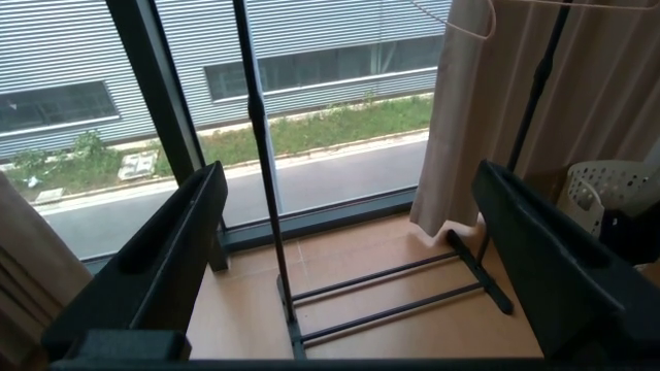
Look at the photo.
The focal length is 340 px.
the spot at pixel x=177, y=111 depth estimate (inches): 38.4
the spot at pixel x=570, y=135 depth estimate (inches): 46.4
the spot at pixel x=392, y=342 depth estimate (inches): 45.6
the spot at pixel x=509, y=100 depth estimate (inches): 41.5
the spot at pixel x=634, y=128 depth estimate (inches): 44.8
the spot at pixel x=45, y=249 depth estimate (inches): 39.1
